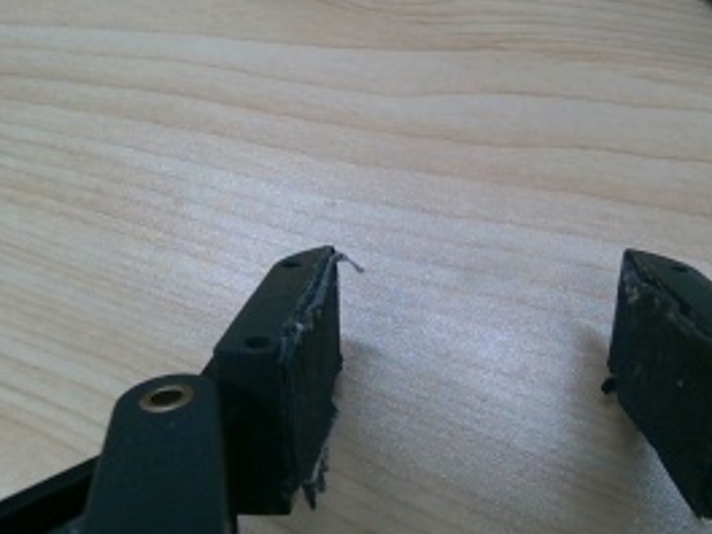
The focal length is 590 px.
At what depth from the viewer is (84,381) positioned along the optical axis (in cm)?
11.3

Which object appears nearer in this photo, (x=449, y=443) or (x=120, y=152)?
(x=449, y=443)

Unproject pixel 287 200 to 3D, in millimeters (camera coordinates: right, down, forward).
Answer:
(-14, -14, 129)

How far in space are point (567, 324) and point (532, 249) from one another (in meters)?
0.018

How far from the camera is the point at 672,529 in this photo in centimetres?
8.8

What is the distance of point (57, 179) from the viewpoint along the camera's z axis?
139mm

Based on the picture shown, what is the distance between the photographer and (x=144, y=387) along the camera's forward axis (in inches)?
2.64

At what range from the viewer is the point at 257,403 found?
0.226 ft

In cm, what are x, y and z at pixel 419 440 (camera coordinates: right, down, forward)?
(1.1, 3.0, 10.0)

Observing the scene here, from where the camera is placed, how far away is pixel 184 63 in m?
0.155

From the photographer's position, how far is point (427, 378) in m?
0.106

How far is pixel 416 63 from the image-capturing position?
0.484ft

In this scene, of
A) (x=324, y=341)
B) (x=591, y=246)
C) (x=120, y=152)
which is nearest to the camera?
(x=324, y=341)

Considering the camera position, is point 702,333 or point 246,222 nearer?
point 702,333

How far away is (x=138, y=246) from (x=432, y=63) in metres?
0.082

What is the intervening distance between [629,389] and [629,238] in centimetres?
3.8

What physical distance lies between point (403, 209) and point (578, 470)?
0.204ft

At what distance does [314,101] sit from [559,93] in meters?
0.060

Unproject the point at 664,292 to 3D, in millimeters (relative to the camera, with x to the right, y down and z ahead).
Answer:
(42, 3, 75)

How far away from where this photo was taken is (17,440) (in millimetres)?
109

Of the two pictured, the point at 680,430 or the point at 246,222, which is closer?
the point at 680,430

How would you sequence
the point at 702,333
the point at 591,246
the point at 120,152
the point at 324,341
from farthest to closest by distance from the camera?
the point at 120,152, the point at 591,246, the point at 324,341, the point at 702,333

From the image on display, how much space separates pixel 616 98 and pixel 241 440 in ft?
0.387
